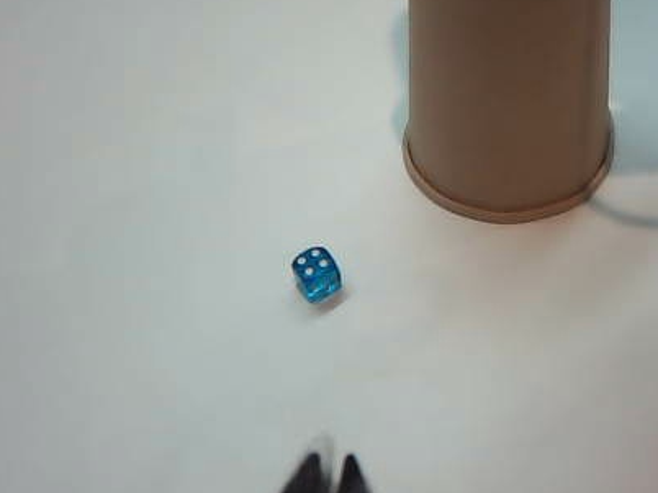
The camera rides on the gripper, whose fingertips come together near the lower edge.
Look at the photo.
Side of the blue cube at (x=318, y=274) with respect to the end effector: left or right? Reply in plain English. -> Horizontally, the blue cube at (x=318, y=274) is offset from the gripper to the left.
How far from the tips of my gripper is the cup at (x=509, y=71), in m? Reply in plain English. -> The separation between the fingertips and the cup at (x=509, y=71) measures 0.134 m.
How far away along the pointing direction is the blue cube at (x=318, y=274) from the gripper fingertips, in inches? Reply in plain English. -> In the pointing direction, the distance still to close between the jaws and the blue cube at (x=318, y=274) is 4.5 in.
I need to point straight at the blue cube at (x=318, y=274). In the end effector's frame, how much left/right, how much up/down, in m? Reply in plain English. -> Aligning the claw with the blue cube at (x=318, y=274) in the tool frame takes 0.016 m left and 0.049 m down.
